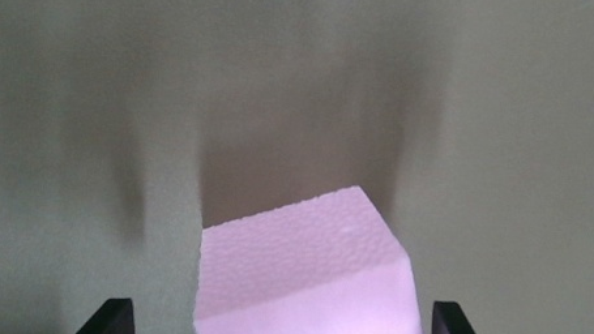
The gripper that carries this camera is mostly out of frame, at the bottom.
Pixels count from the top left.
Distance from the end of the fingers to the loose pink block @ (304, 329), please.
Around 1.4 in, I'd say.
